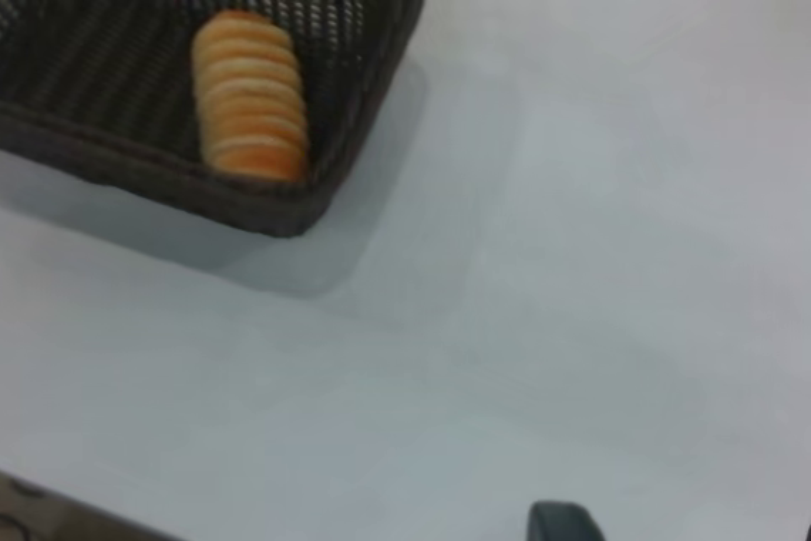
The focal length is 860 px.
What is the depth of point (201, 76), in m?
0.518
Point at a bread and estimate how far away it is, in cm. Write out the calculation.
Pixel: (249, 100)
Endpoints: (197, 101), (302, 91)
Size in the image = √((302 − 197)² + (101 − 91)²) = 105 px
True size ≈ 6.2 cm
Distance = focal length × true size ÷ size in the image = 860 × 6.2 ÷ 105 = 50.8 cm
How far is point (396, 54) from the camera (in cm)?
46.5
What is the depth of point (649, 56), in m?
0.580
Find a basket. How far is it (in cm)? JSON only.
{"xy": [76, 86], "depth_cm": 57.0}
